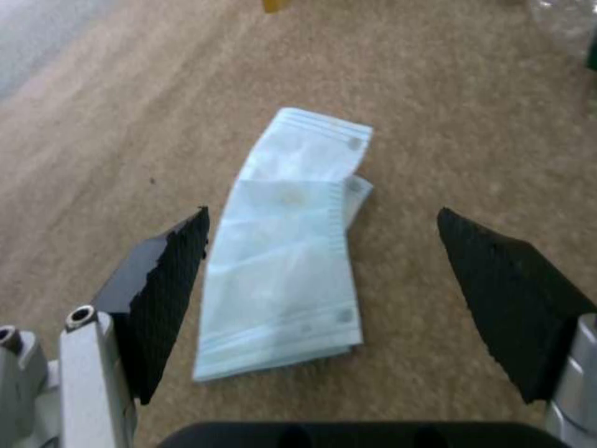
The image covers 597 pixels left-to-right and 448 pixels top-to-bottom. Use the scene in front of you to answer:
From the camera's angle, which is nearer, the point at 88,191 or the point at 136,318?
the point at 136,318

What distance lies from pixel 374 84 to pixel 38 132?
0.462 m

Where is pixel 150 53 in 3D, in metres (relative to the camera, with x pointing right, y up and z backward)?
(-0.211, 0.182, -0.422)

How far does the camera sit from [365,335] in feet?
0.484

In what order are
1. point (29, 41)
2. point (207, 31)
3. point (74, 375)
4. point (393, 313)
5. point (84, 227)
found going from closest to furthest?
point (74, 375)
point (393, 313)
point (84, 227)
point (207, 31)
point (29, 41)

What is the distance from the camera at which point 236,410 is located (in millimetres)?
150

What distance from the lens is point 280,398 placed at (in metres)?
0.147

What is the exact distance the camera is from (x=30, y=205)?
321mm

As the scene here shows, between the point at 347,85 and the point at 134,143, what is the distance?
22.2 cm

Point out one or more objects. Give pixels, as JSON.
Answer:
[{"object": "blue mask", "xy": [288, 249]}]

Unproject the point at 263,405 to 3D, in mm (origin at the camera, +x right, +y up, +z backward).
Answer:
(-18, -65, -147)

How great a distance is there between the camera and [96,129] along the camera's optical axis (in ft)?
1.181

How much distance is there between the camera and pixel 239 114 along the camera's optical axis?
0.903 ft

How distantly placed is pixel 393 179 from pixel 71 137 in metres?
0.393

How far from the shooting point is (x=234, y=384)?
6.17 inches

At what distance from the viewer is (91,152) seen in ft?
1.093

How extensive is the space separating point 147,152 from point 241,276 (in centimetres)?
18.6

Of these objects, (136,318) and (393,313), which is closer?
(136,318)
